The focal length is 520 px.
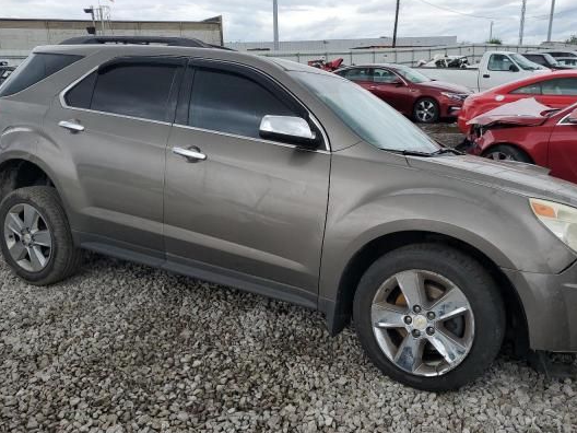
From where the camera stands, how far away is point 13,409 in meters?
2.56

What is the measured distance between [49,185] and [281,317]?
78.3 inches

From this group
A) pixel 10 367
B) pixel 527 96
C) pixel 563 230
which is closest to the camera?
pixel 563 230

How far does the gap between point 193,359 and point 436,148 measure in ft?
6.78

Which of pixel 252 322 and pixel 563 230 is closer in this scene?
pixel 563 230

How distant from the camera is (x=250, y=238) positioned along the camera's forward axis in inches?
118

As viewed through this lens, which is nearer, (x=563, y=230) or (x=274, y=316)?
(x=563, y=230)

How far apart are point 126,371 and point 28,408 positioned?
19.7 inches

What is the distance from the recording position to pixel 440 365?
8.62ft

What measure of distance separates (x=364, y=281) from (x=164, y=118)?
5.30 ft

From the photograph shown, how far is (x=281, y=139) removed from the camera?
111 inches

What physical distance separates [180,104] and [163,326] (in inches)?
55.7

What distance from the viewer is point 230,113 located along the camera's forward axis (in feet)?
10.3

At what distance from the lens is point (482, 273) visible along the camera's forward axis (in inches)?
97.7

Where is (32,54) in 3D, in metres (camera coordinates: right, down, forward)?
(-1.96, -1.24, 4.13)

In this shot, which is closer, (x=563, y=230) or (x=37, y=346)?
(x=563, y=230)

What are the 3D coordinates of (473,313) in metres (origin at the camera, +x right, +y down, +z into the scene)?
(0.89, 0.46, 2.47)

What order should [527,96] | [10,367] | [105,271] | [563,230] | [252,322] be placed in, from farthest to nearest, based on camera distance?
[527,96] > [105,271] > [252,322] > [10,367] > [563,230]

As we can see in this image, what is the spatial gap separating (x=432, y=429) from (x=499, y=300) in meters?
0.69

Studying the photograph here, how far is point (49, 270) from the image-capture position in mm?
3835

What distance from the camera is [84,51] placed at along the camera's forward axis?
3.78m

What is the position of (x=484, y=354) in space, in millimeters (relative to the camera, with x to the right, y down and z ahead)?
(949, 669, 2484)

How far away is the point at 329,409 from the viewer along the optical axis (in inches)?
102
